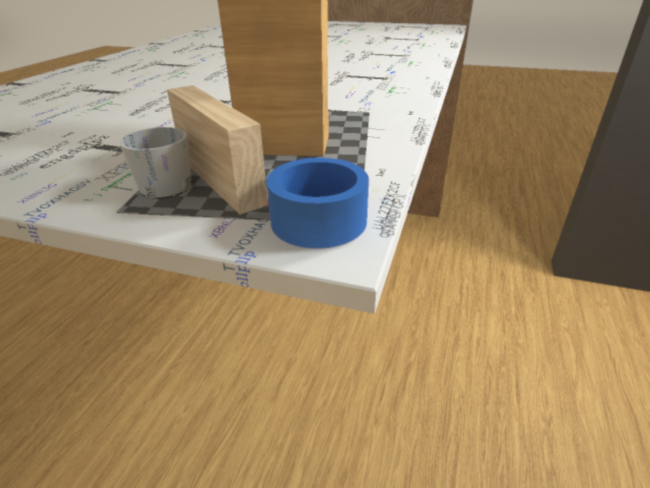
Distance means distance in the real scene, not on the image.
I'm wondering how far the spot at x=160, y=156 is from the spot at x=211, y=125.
about 6.7 cm

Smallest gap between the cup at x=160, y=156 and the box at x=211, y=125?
about 0.8 cm

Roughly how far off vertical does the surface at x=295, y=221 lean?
about 0 degrees

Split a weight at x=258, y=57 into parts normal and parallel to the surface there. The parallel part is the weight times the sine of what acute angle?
about 90 degrees

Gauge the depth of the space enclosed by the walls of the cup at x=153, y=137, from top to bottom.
about 5.4 cm

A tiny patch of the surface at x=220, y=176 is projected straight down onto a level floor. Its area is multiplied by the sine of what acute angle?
about 0 degrees

